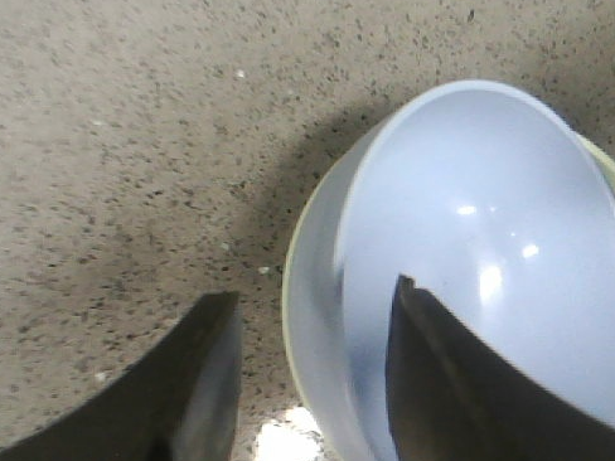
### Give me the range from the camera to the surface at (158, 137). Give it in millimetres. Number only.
246

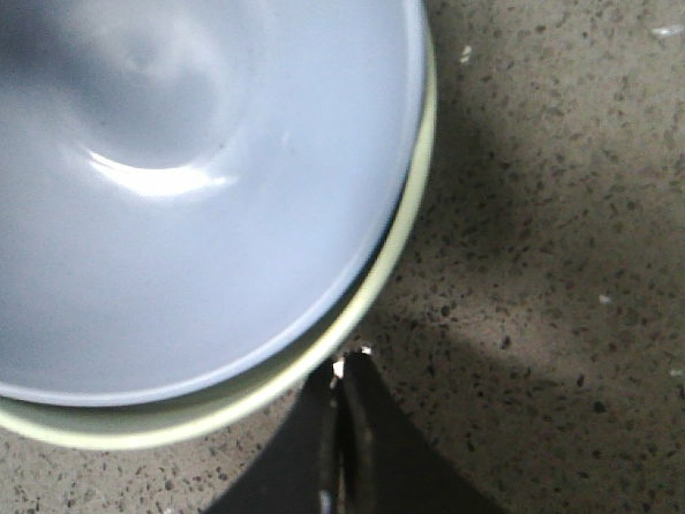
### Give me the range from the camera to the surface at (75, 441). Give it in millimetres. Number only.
113

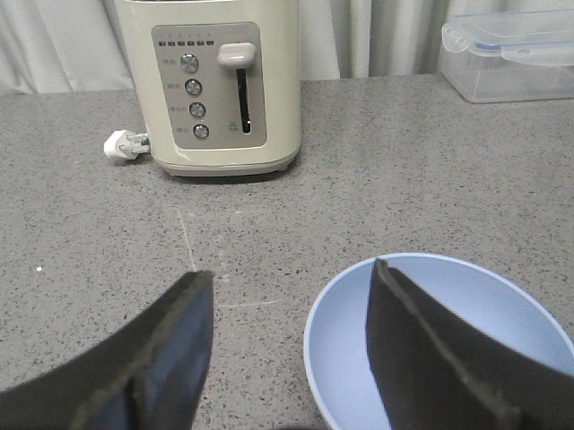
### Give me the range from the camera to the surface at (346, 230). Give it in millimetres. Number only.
372

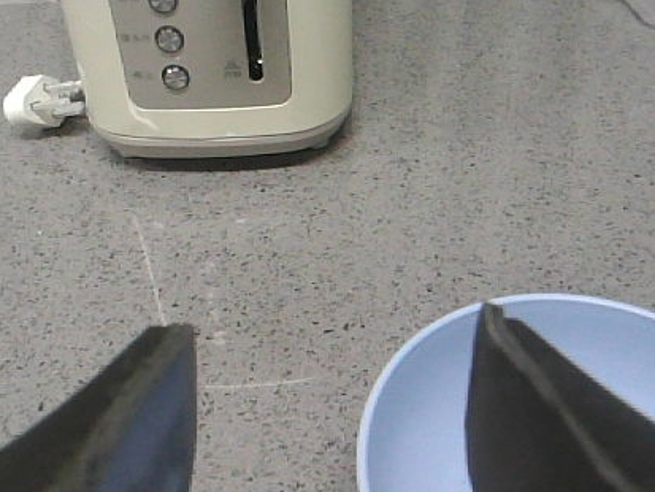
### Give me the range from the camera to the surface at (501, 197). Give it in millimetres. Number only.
404

